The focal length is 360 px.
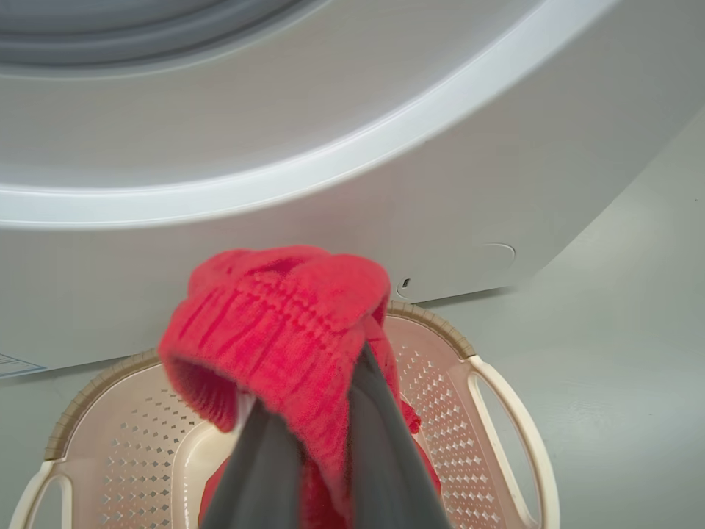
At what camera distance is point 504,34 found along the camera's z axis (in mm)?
143

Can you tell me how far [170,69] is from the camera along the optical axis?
0.451 feet

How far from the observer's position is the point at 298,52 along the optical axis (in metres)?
0.142

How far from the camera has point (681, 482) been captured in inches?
15.48

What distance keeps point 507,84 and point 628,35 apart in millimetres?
46

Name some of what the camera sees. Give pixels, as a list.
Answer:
- red garment (272, 324)

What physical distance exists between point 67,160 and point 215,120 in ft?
0.227

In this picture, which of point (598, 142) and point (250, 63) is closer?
point (250, 63)

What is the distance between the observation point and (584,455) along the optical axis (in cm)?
38.5

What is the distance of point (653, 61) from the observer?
0.154 m

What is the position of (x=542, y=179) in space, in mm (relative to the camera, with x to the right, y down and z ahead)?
(111, -49, 218)

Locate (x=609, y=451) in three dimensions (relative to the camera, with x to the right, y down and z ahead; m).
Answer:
(0.284, 0.207, 0.394)

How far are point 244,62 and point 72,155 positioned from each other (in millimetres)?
87

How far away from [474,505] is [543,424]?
0.244 metres

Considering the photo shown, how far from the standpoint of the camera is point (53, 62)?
4.90 inches

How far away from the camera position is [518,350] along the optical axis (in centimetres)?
42.5

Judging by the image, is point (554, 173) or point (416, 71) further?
point (554, 173)

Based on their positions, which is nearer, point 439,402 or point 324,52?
point 324,52
